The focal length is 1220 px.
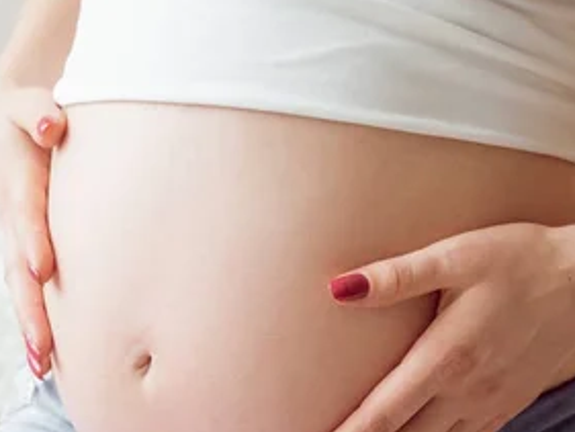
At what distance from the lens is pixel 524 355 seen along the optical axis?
64 centimetres

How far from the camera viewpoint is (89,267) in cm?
71

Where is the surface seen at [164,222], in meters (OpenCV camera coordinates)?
(-0.07, 0.00, 0.68)

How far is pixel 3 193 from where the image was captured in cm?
81

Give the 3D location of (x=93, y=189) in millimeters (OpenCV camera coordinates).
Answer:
(-114, -16, 716)

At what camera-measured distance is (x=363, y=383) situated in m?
0.65

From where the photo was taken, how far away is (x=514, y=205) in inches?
26.4

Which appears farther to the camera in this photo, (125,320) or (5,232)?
(5,232)

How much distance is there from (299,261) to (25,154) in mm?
246

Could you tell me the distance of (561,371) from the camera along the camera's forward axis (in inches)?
27.5

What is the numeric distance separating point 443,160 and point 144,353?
0.65 ft

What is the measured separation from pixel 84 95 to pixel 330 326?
0.71 feet

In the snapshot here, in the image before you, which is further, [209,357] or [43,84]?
[43,84]

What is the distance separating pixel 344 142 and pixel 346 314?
92 mm

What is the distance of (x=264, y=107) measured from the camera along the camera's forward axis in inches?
26.0

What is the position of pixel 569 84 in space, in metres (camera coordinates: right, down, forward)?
(0.16, -0.07, 0.69)

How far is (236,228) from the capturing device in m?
0.66

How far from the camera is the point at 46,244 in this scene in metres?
0.74

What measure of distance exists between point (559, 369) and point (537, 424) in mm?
40

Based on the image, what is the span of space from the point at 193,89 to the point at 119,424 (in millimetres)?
196

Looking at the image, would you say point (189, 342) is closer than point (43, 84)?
Yes
